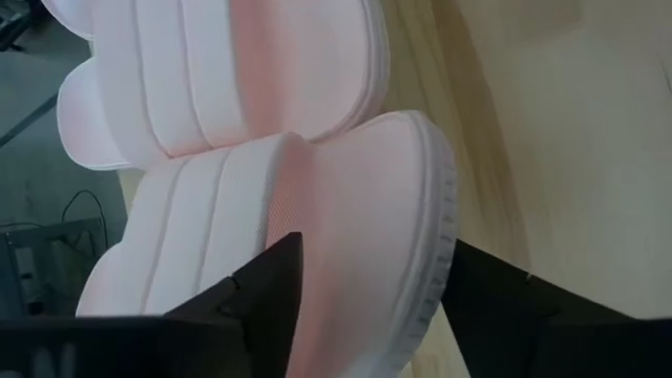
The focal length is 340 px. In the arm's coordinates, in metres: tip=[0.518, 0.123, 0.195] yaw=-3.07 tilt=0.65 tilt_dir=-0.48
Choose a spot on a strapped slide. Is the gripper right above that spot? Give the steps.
Strapped slide: pixel (213, 74)
Spot straight below the gripper: (369, 251)
Error right in the picture ≈ -0.070 m
Error up in the picture ≈ 0.067 m
Picture right, in the arm's axes = (cos(yaw), sin(yaw)) = (cos(-3.07), sin(-3.07)) = (-0.997, -0.072)
Picture up, in the arm's axes = (-sin(yaw), cos(yaw)) = (0.072, -0.997)
Move = error right · picture right + error up · picture up = -0.070 · (-0.997, -0.072) + 0.067 · (0.072, -0.997) = (0.075, -0.062) m
Goal = tip + move = (0.518, 0.123) + (0.075, -0.062) = (0.593, 0.061) m
Length of the move = √(0.075² + (-0.062)²) = 0.097 m
Lined up (within 0.02 m)? 0.097 ≥ 0.02, so no
